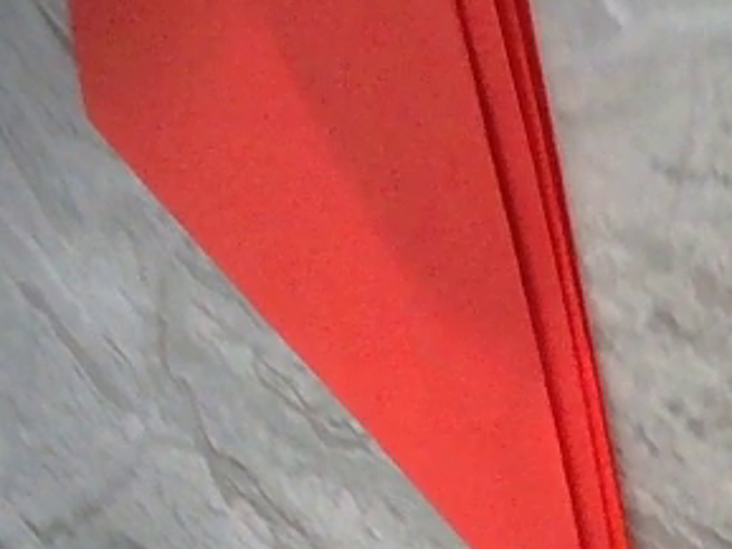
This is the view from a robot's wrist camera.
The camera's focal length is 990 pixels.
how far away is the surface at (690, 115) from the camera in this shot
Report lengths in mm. 91mm.
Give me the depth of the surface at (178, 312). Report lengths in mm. 173mm.
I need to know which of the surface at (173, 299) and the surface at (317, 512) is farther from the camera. The surface at (173, 299).
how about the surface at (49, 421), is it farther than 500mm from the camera No.
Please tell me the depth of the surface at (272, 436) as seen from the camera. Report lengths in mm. 156mm.
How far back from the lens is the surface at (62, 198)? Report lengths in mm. 201mm.
